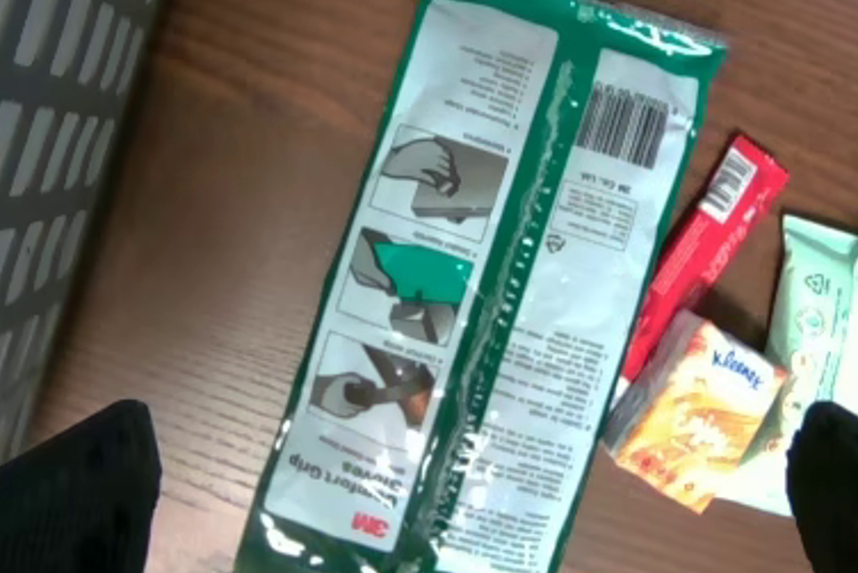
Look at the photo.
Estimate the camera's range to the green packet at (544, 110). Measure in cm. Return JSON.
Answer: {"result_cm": 32.6}
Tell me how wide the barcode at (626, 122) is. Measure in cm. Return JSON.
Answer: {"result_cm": 3.5}
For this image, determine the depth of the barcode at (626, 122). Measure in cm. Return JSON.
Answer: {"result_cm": 32.8}
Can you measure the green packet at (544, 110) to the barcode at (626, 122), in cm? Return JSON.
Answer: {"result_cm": 3.7}
